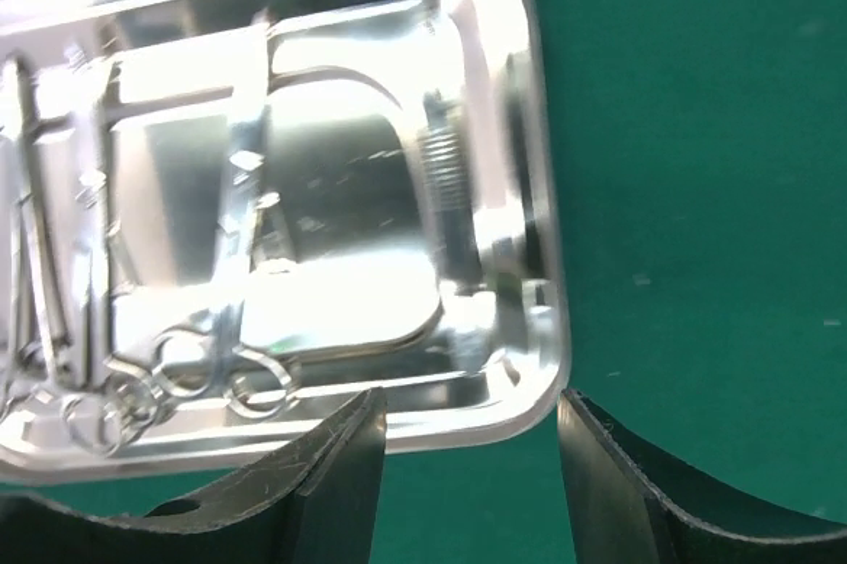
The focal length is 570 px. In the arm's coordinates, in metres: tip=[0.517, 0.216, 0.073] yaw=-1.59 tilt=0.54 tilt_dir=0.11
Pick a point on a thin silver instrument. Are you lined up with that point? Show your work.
Thin silver instrument: at (240, 202)
Spot straight below the gripper: (483, 336)
Gap right in the image ≈ -0.079 m
Gap up in the image ≈ 0.045 m
Image right, in the arm's axes = (cos(yaw), sin(yaw)) = (cos(-1.59), sin(-1.59)) = (-0.019, -1.000)
Image up, in the arm's axes = (-sin(yaw), cos(yaw)) = (1.000, -0.019)
Move = gap right × image right + gap up × image up = -0.079 × (-0.019, -1.000) + 0.045 × (1.000, -0.019) = (0.047, 0.078) m
Target = tip + move = (0.517, 0.216) + (0.047, 0.078) = (0.564, 0.294) m
Distance to move = √(0.047² + 0.078²) = 0.091 m
Lined up (within 0.02 m)? 0.091 ≥ 0.02, so no
